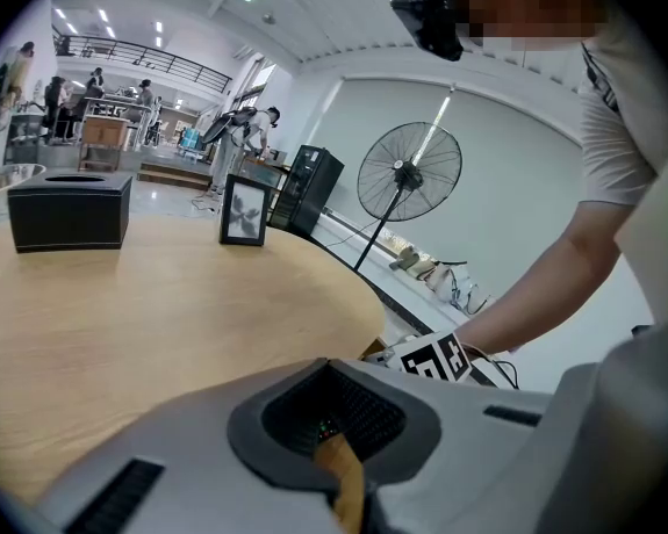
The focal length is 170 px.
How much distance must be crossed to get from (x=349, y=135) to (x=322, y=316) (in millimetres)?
2668

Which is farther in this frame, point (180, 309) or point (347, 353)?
point (347, 353)

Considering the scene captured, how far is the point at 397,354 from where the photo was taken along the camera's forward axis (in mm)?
211

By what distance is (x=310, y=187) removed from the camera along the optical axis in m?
1.769

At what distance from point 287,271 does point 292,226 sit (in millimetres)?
1664

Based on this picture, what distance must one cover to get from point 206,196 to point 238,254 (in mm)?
2473

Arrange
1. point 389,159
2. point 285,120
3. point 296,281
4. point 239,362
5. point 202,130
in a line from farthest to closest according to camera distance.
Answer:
point 202,130 → point 285,120 → point 389,159 → point 296,281 → point 239,362

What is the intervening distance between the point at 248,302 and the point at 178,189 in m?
2.727

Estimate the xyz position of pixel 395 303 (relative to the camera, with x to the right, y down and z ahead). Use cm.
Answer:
(61.3, 36.1, 167.3)

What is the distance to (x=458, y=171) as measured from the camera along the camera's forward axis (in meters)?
0.920

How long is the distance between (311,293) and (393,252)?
1.656 m

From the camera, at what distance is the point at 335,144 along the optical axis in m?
2.255

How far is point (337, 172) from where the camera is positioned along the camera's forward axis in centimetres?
189.3

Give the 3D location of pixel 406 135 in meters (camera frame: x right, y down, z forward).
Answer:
(0.528, -0.955, 1.056)

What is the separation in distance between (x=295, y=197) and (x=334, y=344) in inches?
72.41

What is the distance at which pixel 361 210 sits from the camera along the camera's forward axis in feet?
6.810

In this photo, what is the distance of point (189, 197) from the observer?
1.701 meters

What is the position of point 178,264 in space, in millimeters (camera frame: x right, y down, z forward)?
(-248, -6, 223)

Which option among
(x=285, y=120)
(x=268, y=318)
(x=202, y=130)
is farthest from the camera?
(x=202, y=130)

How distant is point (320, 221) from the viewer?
7.110 ft

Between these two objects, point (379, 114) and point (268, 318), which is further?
point (379, 114)

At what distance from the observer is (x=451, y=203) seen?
151.0 centimetres

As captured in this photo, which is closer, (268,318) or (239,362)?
(239,362)
